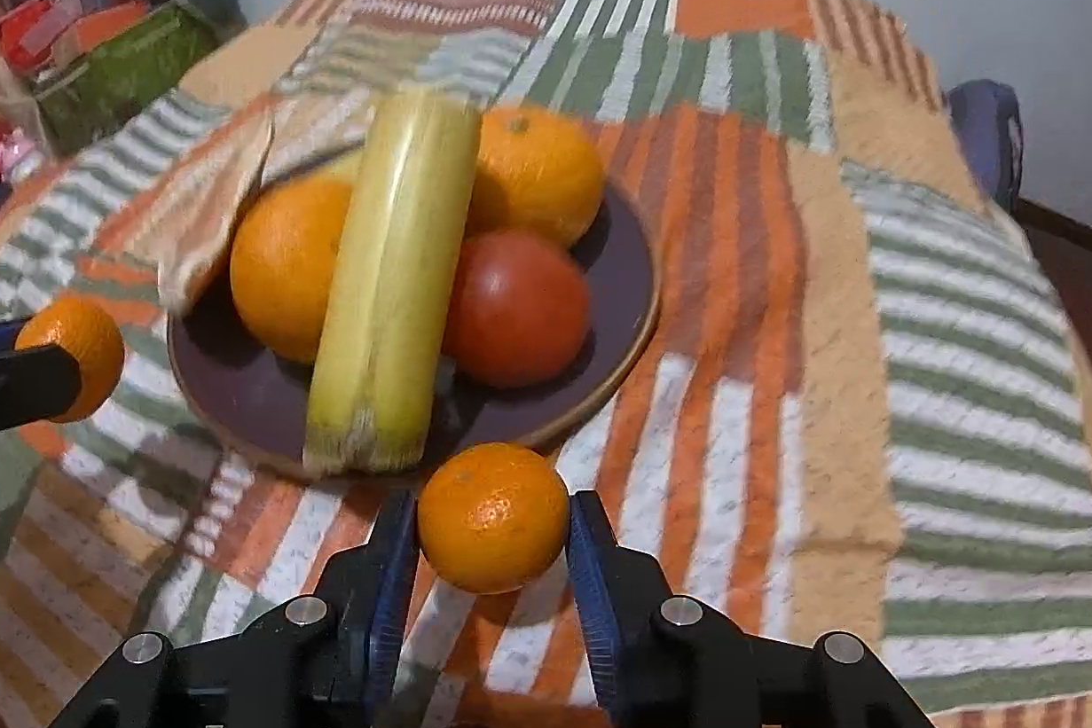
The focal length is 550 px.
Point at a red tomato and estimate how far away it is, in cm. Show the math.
Position in the image: (520, 306)
Edge pixels: (506, 388), (534, 234)
Size in pixels = √((534 − 506)² + (388 − 234)²) = 157 px
True size ≈ 4.7 cm
Distance from the camera = focal length × true size / size in pixels = 550 × 4.7 / 157 = 16.5 cm
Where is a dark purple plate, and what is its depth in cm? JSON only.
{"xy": [234, 382], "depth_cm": 18.2}
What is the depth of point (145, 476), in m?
0.175
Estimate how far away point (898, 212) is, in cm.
20.5
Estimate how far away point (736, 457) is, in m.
0.155
